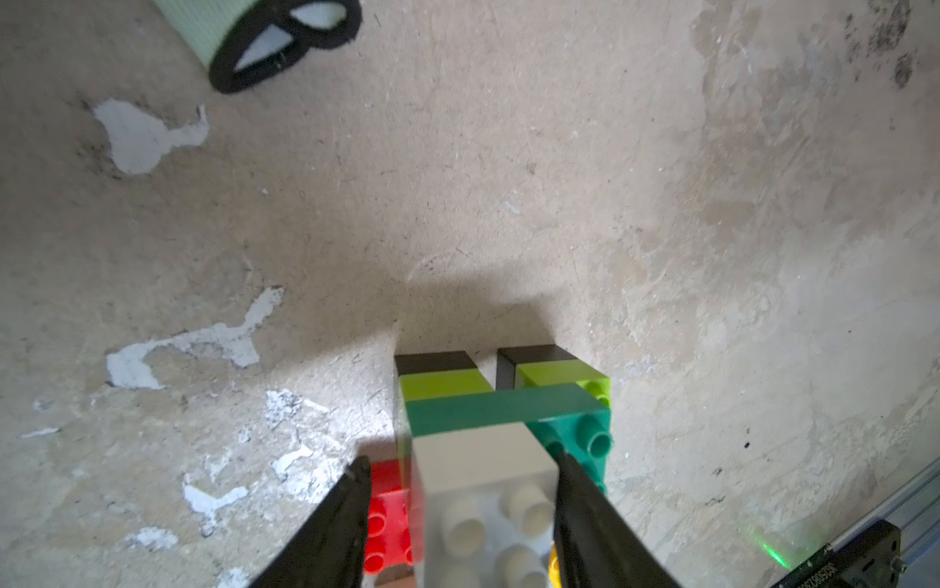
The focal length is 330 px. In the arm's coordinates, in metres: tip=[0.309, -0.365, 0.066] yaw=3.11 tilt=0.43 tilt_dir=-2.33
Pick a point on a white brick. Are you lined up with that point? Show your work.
White brick: at (483, 473)
Going straight down, the gripper lands at: (466, 475)
Offset right in the picture ≈ -0.001 m
Offset up in the picture ≈ 0.014 m
Picture right, in the arm's axes = (cos(yaw), sin(yaw)) = (cos(3.11), sin(3.11)) = (-1.000, 0.032)
Picture up, in the arm's axes = (-sin(yaw), cos(yaw)) = (-0.032, -1.000)
Move = offset right · picture right + offset up · picture up = -0.001 · (-1.000, 0.032) + 0.014 · (-0.032, -1.000) = (0.001, -0.014) m
Target = tip + move = (0.309, -0.365) + (0.001, -0.014) = (0.310, -0.379) m
Length of the move = √(0.001² + (-0.014)²) = 0.014 m
Lined up (within 0.02 m)? 0.014 < 0.02, so yes
